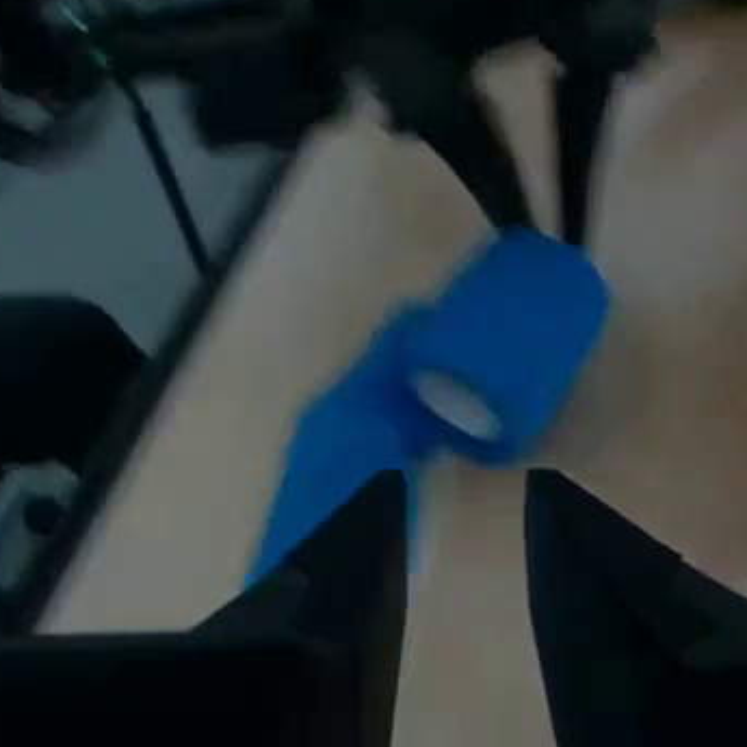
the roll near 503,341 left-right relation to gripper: right
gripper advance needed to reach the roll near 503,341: 8.4 centimetres
